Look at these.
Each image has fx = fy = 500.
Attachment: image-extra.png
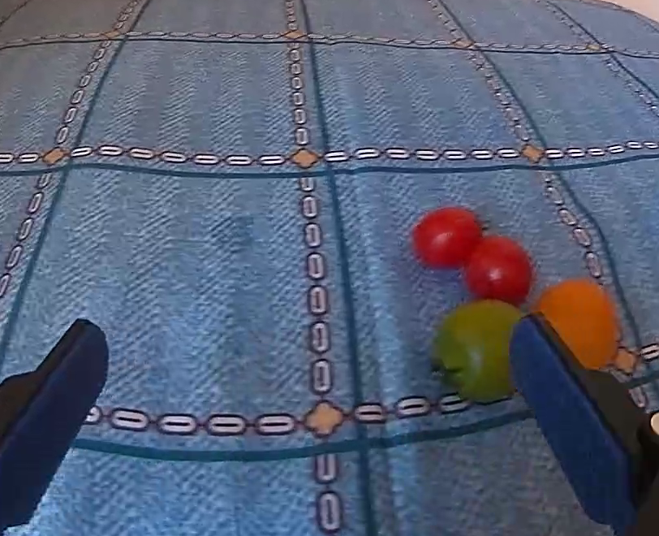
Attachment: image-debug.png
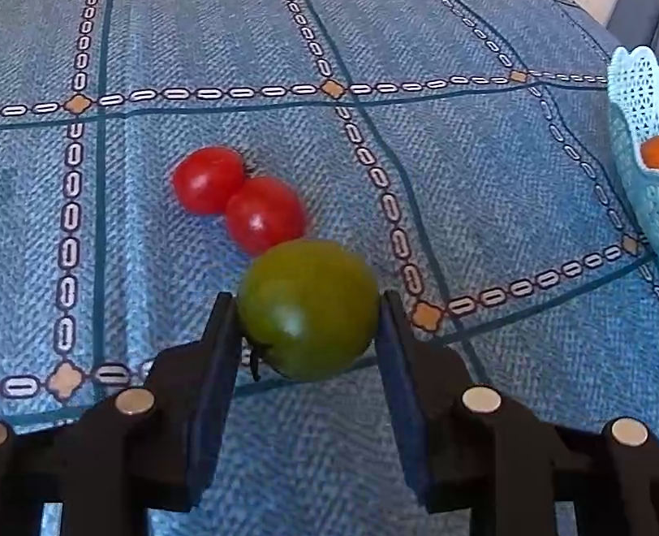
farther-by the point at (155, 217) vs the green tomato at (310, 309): 68 mm
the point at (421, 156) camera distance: 226 mm
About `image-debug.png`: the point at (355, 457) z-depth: 148 mm
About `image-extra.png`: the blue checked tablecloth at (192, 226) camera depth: 208 mm
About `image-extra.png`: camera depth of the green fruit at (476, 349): 155 mm
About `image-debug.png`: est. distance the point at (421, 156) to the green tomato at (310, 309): 139 mm
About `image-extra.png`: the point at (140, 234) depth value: 201 mm
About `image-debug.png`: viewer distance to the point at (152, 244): 171 mm
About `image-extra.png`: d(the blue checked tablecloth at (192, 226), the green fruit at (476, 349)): 126 mm
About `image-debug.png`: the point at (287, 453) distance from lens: 144 mm
